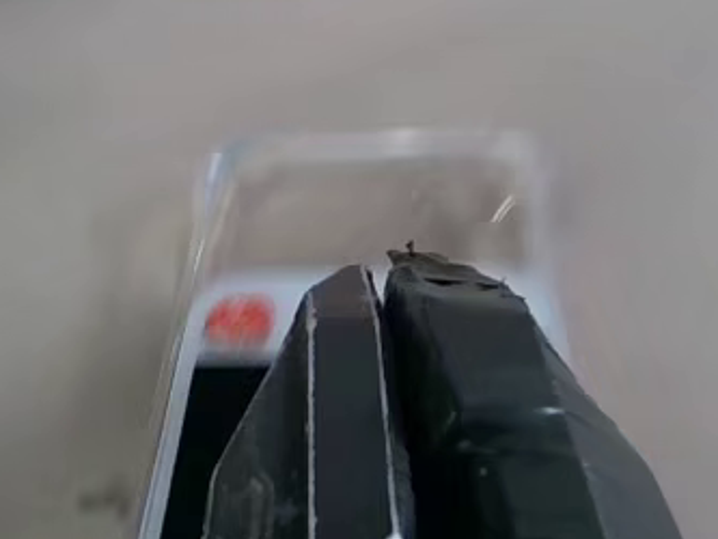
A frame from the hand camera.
What's the spatial distance between the point at x=205, y=225 and the phone at x=236, y=328? Round it.

approximately 0.03 metres

How far back from the lens is the phone at x=236, y=328? Round it.

approximately 0.12 metres

Ranking the point at x=395, y=315 and the point at x=205, y=225 by distance from the camera, which comes out farther?

the point at x=205, y=225

Could you estimate how far the point at x=563, y=195 is from the camera? Round it.

approximately 0.14 metres

What's the distance from my viewpoint to the point at x=83, y=281? Round it.

approximately 0.14 metres

is the camera less than 0.3 metres away from the point at x=126, y=486
(yes/no)

yes

